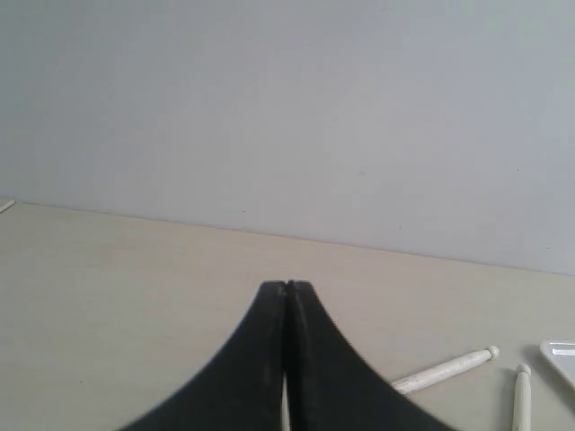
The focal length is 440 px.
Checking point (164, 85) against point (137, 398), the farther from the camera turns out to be point (164, 85).
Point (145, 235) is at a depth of 25 inches.
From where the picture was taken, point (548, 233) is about 28 inches away.
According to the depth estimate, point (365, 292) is 23 inches from the camera.
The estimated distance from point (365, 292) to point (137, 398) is 12 inches.
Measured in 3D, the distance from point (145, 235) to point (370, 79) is 15 inches.
